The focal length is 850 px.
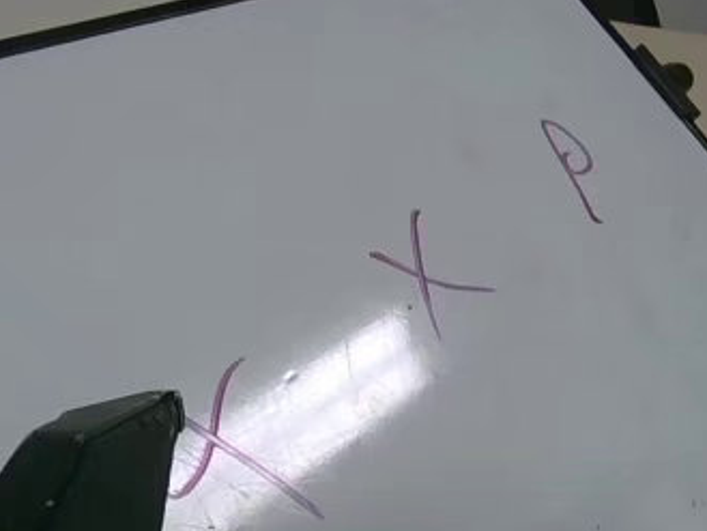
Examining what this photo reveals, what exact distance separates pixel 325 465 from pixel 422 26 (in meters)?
0.151

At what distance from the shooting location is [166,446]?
10.1cm

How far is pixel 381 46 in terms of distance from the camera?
0.258m

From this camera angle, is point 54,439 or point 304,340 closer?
point 54,439

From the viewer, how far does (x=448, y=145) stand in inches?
9.72

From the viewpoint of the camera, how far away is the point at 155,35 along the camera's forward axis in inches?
8.89

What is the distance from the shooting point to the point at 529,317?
225mm

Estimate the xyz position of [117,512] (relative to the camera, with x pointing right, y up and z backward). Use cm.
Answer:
(-2.3, -2.4, -8.0)

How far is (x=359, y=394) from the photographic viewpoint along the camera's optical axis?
19.2cm

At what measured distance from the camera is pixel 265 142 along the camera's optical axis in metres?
0.221

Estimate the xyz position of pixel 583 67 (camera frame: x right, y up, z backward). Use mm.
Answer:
(79, 67, -294)

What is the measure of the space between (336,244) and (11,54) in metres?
0.087

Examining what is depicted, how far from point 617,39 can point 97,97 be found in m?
0.192

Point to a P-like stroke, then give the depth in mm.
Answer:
(570, 170), 262 mm

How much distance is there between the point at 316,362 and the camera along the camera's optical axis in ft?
0.632

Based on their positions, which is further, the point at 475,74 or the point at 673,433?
the point at 475,74

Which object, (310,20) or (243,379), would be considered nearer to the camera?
(243,379)

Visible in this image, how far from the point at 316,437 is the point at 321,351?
0.021m
